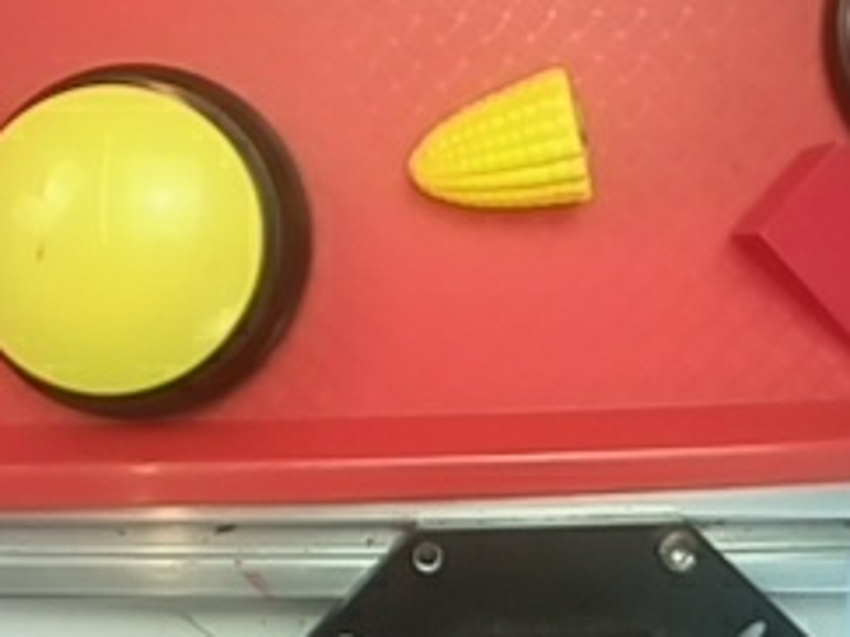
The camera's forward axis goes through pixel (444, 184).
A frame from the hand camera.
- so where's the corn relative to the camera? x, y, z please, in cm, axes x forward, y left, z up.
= 28.0, -1.4, 0.9
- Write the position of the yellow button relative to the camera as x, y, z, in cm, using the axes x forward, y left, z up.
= 25.9, 7.6, -1.2
